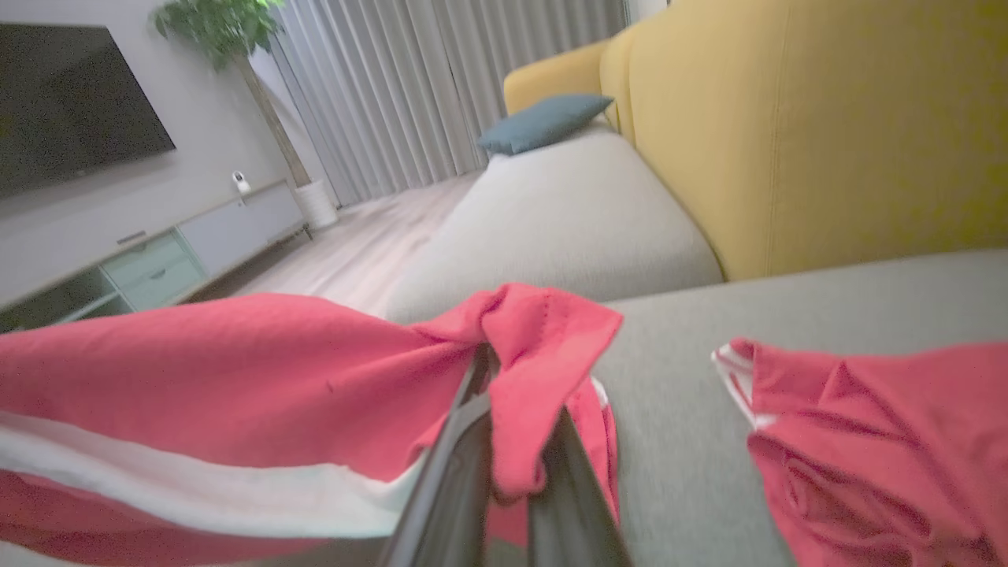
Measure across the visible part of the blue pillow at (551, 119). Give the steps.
Real size ≈ 51.6 cm
Edge pixels: (488, 150), (601, 96)
Size in the image = √((601 - 488)² + (150 - 96)²) = 125 px
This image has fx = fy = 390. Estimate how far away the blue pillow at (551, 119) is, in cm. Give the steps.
Depth = focal length × real size / size in the image = 390 × 51.6 / 125 = 161.0 cm
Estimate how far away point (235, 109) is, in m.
2.872
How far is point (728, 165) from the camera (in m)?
0.500
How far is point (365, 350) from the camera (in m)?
0.123
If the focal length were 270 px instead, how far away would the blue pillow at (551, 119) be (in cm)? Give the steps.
Depth = focal length × real size / size in the image = 270 × 51.6 / 125 = 111.5 cm
